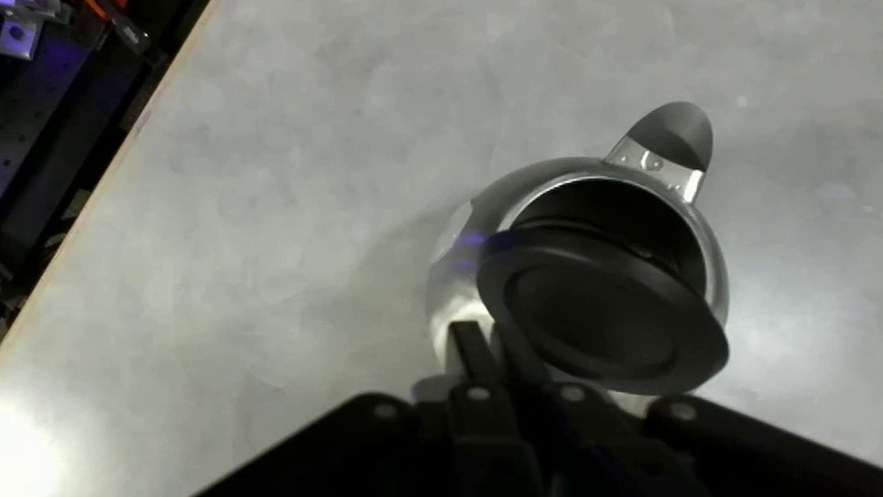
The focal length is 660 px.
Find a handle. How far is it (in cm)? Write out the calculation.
Pixel: (661, 149)
Edge pixels: (634, 125), (709, 163)
Apparent size = sqrt((709 - 634)^2 + (163 - 125)^2) = 84 px
True size ≈ 3.8 cm
Depth = focal length * true size / apparent size = 660 * 3.8 / 84 = 29.9 cm
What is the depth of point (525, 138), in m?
0.490
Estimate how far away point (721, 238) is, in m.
0.463
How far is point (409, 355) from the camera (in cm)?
48.9
